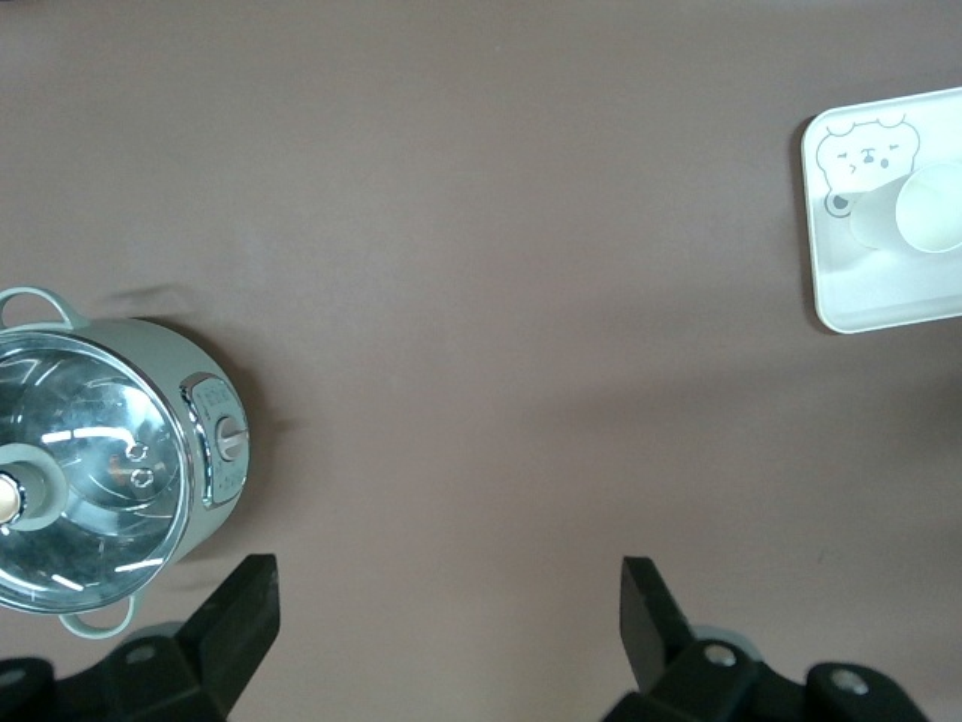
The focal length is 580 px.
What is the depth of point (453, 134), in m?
0.575
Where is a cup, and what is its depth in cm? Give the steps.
Location: (913, 214)
Edges: (905, 176), (905, 251)
Apparent size = 251 - 176 = 75 px
Actual size ≈ 6.4 cm
Depth = focal length · actual size / apparent size = 580 · 6.4 / 75 = 49.5 cm
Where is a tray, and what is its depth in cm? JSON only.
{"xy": [863, 146], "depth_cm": 57.2}
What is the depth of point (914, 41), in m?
0.564
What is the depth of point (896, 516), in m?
0.625
